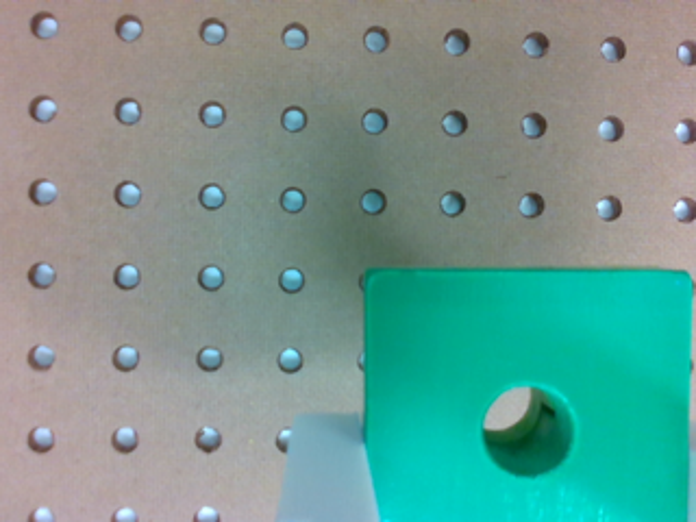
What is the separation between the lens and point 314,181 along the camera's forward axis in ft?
0.688

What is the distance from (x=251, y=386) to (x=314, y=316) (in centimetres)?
2.9

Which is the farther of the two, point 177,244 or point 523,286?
point 177,244

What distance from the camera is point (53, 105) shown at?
20.6cm

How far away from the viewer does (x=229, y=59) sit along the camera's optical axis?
207 millimetres

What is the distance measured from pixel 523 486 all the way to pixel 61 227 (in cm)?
15.4

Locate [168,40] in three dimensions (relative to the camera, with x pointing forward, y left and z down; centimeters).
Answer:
(20.6, 5.5, -6.7)

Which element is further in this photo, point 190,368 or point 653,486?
point 190,368

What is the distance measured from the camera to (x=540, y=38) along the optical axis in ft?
0.702

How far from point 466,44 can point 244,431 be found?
141 millimetres

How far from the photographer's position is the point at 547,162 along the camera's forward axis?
21.4cm

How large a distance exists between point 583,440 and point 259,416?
11.4 centimetres

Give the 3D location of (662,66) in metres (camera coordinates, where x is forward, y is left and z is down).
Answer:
(0.216, -0.101, -0.062)

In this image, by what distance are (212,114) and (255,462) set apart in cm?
11.0

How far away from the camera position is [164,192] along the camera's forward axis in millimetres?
207

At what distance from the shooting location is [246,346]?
0.688 ft

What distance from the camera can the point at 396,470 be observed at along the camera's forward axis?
0.122 m

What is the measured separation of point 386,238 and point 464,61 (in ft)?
0.200

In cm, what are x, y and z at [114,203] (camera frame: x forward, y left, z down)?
(20.6, 7.2, -1.7)

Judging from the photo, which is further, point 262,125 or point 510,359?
point 262,125

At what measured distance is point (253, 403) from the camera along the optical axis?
8.28 inches
